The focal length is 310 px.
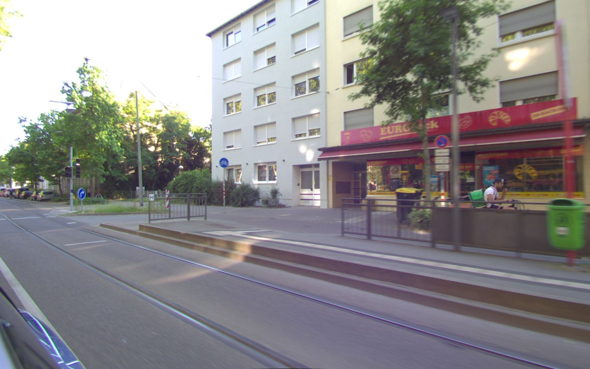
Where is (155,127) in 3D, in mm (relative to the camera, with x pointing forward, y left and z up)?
(46995, 20683, 8299)

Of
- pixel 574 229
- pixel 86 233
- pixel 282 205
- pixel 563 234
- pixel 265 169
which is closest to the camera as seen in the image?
pixel 574 229

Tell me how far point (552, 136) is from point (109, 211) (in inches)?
836

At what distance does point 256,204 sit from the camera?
75.8ft

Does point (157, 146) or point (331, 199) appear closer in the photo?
point (331, 199)

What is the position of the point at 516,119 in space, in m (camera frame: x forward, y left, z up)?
(12.21, -9.01, 2.48)

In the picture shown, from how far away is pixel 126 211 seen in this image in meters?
17.8

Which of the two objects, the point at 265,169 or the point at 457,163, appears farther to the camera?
the point at 265,169

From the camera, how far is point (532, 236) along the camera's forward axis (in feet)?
17.1

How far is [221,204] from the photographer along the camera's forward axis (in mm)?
23593

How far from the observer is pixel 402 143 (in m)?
15.2

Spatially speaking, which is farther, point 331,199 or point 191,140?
point 191,140

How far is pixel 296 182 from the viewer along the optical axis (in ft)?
69.7

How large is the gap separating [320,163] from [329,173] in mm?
876

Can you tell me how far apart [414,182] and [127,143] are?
1510 inches

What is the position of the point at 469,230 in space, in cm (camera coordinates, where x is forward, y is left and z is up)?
(584, -341, -87)

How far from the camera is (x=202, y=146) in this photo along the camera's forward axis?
52842 mm

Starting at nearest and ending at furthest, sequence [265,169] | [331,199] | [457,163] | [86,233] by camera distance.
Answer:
[457,163] → [86,233] → [331,199] → [265,169]

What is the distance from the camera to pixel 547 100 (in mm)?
11599

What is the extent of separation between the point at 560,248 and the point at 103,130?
3628 centimetres

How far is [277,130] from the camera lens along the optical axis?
21.8 meters

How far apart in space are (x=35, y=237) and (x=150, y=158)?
34.0 m

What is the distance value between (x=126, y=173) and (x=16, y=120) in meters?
22.0
